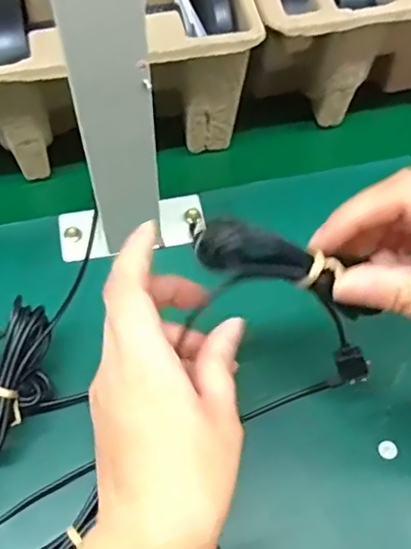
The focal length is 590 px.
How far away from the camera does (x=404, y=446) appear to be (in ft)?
1.163

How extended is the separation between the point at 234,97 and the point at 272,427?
8.78 inches

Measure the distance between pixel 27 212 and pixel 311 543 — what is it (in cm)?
30.1

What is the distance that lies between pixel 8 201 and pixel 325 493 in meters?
0.302

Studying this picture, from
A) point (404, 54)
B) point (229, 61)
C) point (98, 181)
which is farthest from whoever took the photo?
point (404, 54)

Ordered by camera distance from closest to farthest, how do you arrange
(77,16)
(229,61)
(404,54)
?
1. (77,16)
2. (229,61)
3. (404,54)

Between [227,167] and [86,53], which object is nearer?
[86,53]

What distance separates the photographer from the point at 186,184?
490 mm

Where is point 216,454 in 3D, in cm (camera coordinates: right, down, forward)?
(0.4, 7.2, 23.0)

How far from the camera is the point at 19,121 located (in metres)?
0.389

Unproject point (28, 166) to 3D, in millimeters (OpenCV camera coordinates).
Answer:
(-127, -78, 424)

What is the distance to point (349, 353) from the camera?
308mm

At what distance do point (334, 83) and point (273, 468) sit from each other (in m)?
0.272

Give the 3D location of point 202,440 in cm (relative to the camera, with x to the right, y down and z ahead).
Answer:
(-0.1, 6.5, 22.8)

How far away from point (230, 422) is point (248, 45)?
0.237 meters

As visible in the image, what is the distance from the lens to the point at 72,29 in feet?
0.830

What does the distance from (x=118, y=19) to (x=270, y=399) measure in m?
0.226

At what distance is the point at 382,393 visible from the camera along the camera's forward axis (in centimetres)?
35.9

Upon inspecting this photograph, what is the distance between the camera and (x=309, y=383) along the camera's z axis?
361mm

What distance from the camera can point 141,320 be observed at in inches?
9.32

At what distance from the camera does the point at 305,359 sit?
362mm

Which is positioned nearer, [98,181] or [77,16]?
[77,16]

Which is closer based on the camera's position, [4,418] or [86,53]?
[86,53]
